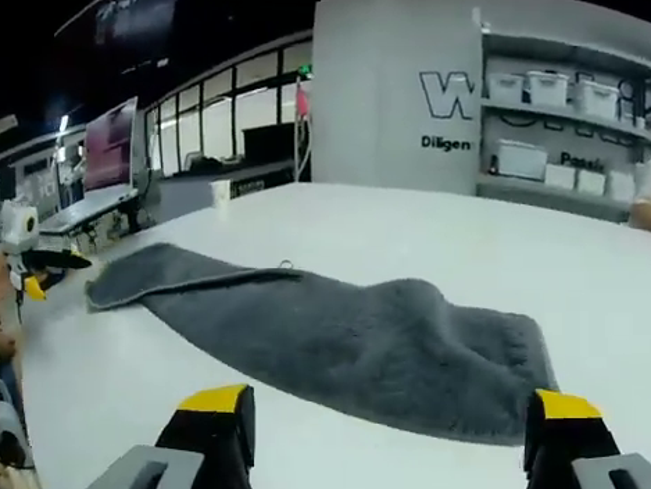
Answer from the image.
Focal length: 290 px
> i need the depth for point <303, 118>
about 8.9 ft
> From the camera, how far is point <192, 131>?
about 16.4 ft
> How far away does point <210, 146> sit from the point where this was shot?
about 15.8 ft
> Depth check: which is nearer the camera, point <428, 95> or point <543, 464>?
point <543, 464>
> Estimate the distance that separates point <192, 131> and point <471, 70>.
about 16.1 ft
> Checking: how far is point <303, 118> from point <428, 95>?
about 4.0 ft
